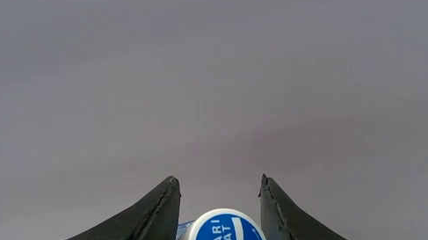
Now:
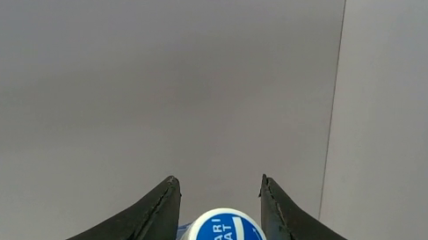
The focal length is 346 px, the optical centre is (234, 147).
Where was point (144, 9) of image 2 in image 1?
[309, 96]
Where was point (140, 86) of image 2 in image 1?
[301, 147]
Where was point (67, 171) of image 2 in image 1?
[243, 203]
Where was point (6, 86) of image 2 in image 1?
[216, 145]
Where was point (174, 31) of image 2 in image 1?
[329, 110]
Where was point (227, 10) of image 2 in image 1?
[369, 95]
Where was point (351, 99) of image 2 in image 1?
out of view
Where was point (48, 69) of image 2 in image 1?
[243, 135]
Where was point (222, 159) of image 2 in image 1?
[358, 203]
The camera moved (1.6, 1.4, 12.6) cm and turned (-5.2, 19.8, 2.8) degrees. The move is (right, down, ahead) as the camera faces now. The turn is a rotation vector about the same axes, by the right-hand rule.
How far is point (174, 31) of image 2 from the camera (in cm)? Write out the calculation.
Same point in image 1: (329, 110)
Lens distortion: small
With the camera's turn undone = (329, 110) rotated by (5.2, -19.8, -2.8) degrees = (205, 78)
Disparity in y = 78 - 31 = 47 px
Pixels from centre = 78 - 147 = -69 px
Depth = (focal length · move down - pixels from centre · move ahead) / disparity = (346 · 1.4 - (-69) · 12.6) / 47 = (484.4 - (-869.4)) / 47 = 1353.8 / 47 = 28.8 cm
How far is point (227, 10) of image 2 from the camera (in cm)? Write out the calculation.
Same point in image 1: (369, 95)
Lens distortion: small
With the camera's turn undone = (369, 95) rotated by (5.2, -19.8, -2.8) degrees = (241, 63)
Disparity in y = 63 - 10 = 53 px
Pixels from centre = 63 - 147 = -84 px
Depth = (focal length · move down - pixels from centre · move ahead) / disparity = (346 · 1.4 - (-84) · 12.6) / 53 = (484.4 - (-1058.4)) / 53 = 1542.8 / 53 = 29.1 cm
